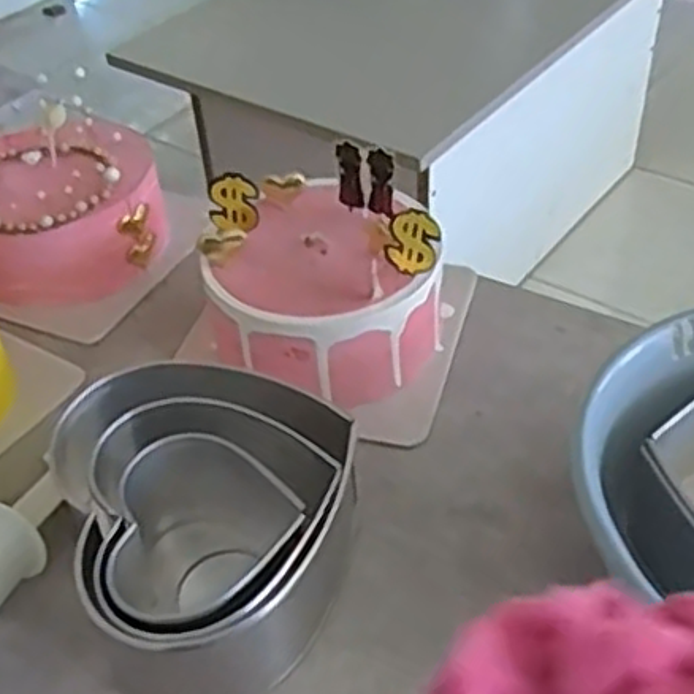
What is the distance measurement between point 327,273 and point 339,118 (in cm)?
82.1

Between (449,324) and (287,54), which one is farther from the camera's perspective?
(287,54)

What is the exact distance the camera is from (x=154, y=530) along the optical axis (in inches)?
24.13

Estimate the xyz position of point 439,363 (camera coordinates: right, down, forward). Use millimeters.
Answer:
(71, 13, 721)

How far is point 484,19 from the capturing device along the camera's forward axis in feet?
4.721

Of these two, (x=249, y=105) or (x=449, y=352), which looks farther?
(x=249, y=105)

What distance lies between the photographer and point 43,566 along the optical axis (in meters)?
0.592

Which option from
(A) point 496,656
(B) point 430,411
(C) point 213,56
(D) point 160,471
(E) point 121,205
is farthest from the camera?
(C) point 213,56

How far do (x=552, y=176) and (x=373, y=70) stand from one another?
1.047 feet

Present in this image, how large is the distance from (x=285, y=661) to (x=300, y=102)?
1.045 meters

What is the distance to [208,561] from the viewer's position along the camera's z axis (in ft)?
1.998

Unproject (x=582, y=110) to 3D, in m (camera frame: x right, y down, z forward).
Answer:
(0.345, -0.347, 1.375)

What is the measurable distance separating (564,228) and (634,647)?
1432mm

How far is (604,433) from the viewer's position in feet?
1.786

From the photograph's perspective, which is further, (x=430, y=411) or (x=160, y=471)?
(x=430, y=411)

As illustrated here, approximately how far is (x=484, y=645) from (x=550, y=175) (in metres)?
1.253

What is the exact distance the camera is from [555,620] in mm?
240

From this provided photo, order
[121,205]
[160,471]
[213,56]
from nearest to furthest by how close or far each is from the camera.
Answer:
[160,471], [121,205], [213,56]

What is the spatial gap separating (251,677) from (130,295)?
0.378m

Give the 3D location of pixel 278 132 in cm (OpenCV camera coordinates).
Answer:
(-10.3, -32.2, 141.3)

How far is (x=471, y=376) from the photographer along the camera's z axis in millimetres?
719

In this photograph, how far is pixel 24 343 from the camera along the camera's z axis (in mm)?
772

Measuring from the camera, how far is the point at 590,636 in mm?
237
